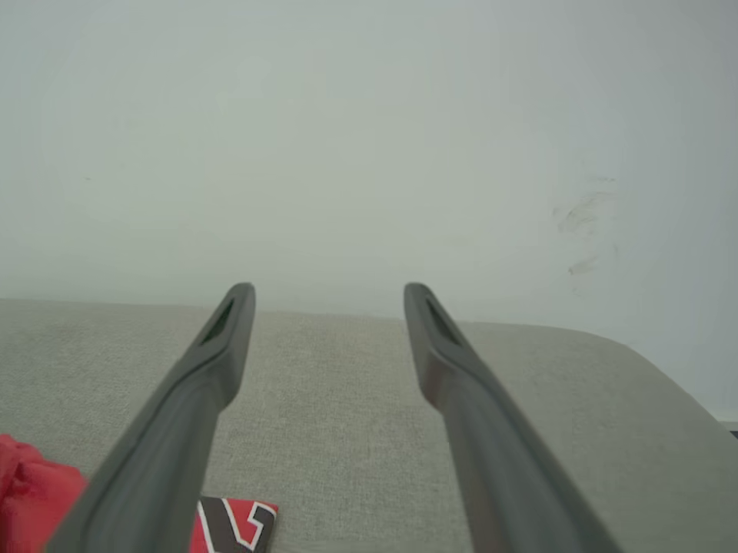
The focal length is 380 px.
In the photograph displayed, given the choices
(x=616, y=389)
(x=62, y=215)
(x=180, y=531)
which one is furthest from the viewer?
(x=62, y=215)

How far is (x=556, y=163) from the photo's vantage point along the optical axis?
59.3cm

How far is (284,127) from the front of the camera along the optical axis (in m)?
0.576

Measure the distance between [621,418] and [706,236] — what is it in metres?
0.453

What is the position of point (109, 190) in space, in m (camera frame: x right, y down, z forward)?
(-0.462, -0.155, 0.616)

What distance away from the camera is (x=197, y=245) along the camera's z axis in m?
0.648

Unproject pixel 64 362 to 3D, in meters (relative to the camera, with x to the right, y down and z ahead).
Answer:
(-0.317, 0.090, 0.354)

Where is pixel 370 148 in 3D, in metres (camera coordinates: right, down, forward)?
(0.001, -0.200, 0.587)

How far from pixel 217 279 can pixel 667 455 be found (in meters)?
0.640

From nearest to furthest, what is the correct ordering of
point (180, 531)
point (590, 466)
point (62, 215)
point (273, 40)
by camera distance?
point (180, 531), point (590, 466), point (273, 40), point (62, 215)

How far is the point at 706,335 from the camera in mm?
690

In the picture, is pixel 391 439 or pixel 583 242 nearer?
pixel 391 439

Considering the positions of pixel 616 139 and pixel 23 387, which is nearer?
pixel 23 387

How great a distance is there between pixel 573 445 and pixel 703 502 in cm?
8.7

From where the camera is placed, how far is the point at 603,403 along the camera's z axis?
1.202ft

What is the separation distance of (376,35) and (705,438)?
586 millimetres

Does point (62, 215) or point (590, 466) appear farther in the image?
point (62, 215)

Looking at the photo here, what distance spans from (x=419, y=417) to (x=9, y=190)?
829 millimetres

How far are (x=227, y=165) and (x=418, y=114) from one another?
0.313m

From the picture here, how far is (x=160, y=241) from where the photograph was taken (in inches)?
25.47

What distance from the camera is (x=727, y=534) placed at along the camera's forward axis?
25.6cm

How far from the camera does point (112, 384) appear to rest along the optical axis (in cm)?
33.0

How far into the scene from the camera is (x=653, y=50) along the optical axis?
53.4cm
